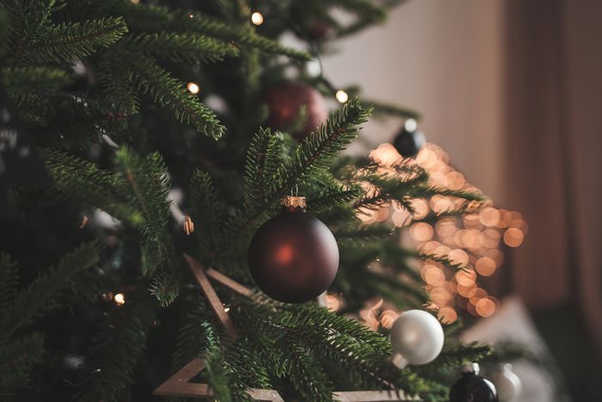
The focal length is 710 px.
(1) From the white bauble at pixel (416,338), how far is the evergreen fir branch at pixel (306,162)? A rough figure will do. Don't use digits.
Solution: Six inches.
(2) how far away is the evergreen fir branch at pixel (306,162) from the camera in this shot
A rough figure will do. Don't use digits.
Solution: Nineteen inches.
